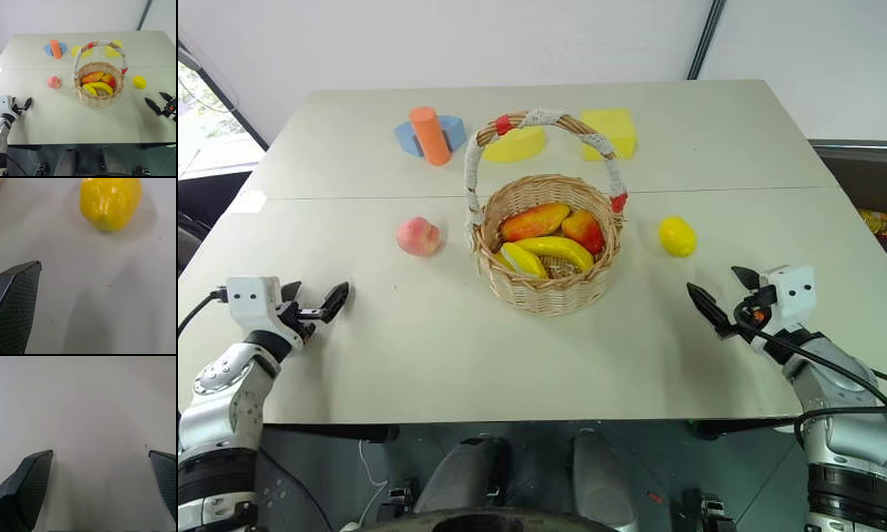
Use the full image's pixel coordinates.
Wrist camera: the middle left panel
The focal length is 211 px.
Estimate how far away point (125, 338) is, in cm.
11.9
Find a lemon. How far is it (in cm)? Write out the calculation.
Position in the image: (110, 192)
Edges: (83, 178), (137, 207)
Span in pixels = sqrt((137 - 83)^2 + (207 - 178)^2) = 61 px
Physical span ≈ 4.7 cm
Distance from the camera = focal length * physical span / span in pixels = 211 * 4.7 / 61 = 16.3 cm
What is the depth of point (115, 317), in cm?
12.8
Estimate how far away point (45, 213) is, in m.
0.191
